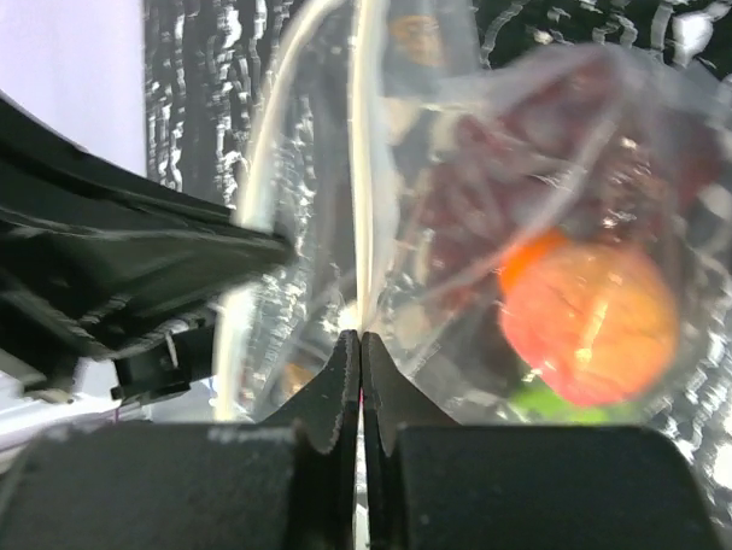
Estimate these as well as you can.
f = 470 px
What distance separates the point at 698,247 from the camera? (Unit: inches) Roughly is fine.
Roughly 10 in
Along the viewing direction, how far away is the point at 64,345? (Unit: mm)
Roughly 171 mm
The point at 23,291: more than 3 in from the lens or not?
Yes
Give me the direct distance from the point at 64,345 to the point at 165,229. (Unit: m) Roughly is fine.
Roughly 0.06 m
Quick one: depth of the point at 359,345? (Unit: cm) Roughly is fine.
Roughly 13 cm
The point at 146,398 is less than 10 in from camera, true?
No
